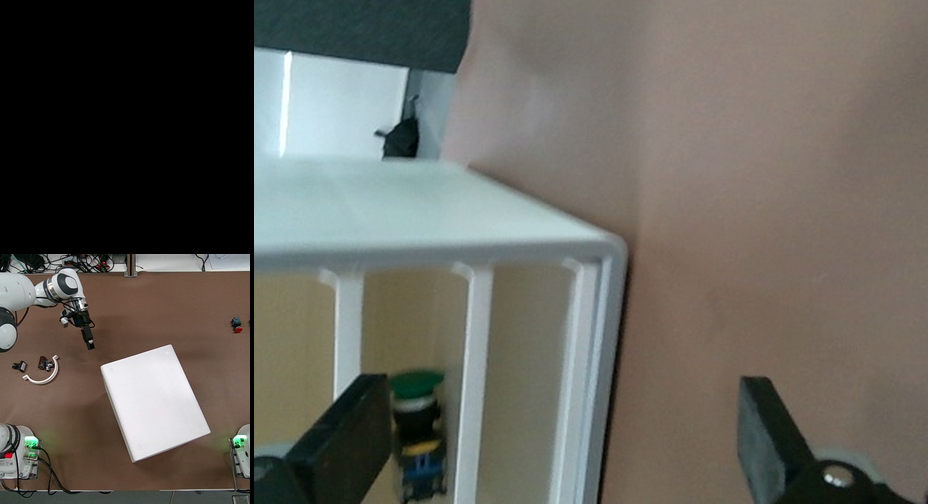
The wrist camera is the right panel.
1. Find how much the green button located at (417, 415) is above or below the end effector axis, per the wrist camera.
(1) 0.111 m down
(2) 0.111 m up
(1)
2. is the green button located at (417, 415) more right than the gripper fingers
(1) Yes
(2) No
(2)
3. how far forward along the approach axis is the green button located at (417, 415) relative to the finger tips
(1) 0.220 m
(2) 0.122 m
(1)
